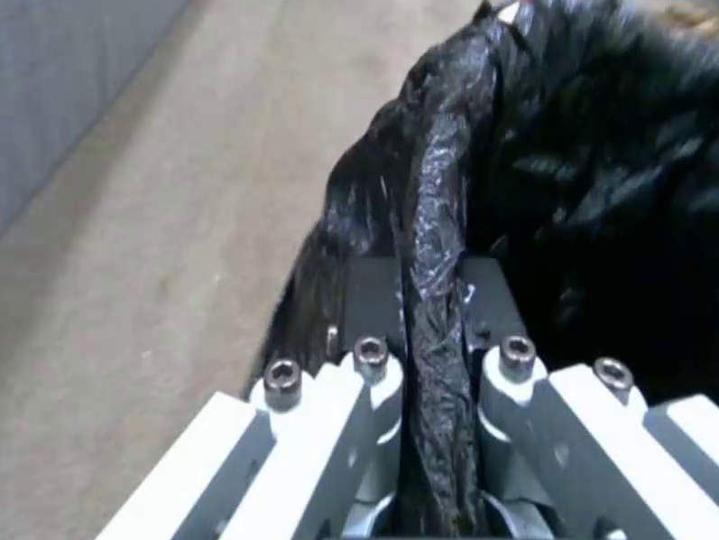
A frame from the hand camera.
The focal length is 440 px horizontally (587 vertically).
From the look of it, the surface at (x=194, y=302) is 18.1 inches from the camera.
In this photo, of the surface at (x=2, y=1) and the surface at (x=204, y=127), the more distant one is the surface at (x=204, y=127).
The camera is separated from the surface at (x=146, y=316) by 17.4 inches.
The camera sees the surface at (x=664, y=79) at a depth of 6.7 inches.
For the surface at (x=494, y=32) versus the surface at (x=311, y=204), closer to the camera is the surface at (x=494, y=32).
